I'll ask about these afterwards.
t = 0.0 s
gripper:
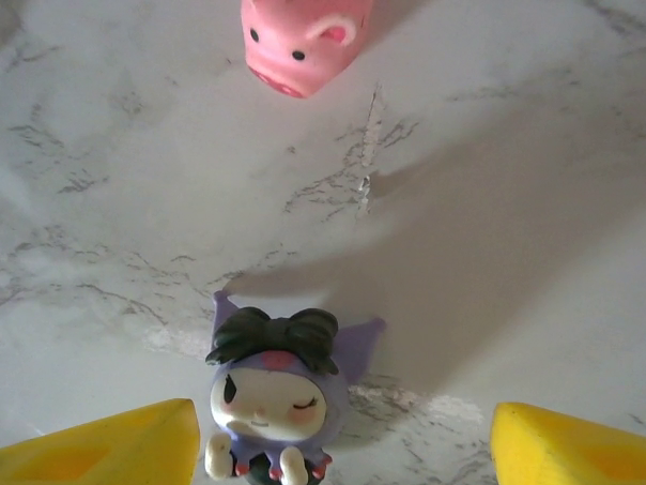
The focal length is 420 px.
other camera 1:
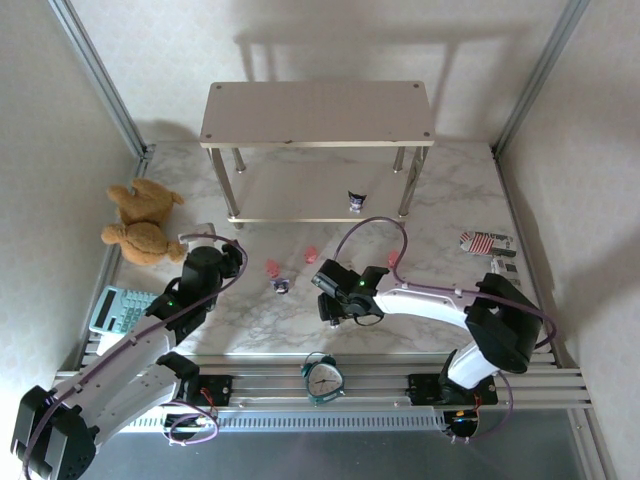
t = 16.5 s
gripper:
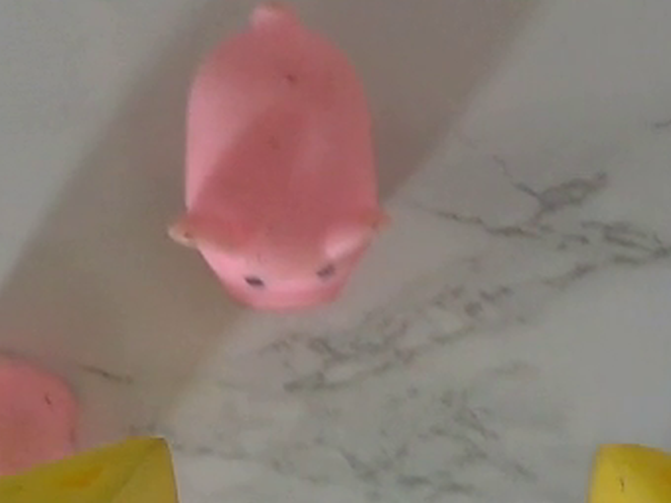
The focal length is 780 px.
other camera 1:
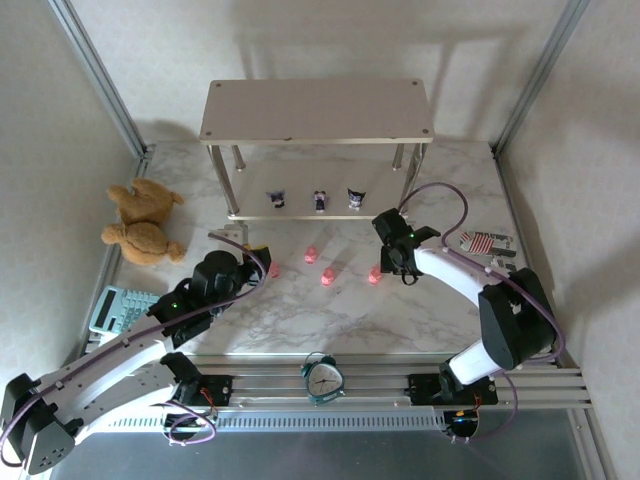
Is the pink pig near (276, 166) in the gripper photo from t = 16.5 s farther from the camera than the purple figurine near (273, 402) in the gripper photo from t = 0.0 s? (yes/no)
yes
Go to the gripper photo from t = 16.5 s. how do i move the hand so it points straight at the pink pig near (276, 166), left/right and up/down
left: 16 millimetres / up: 25 millimetres
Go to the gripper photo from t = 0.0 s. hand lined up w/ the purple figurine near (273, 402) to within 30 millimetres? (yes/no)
yes
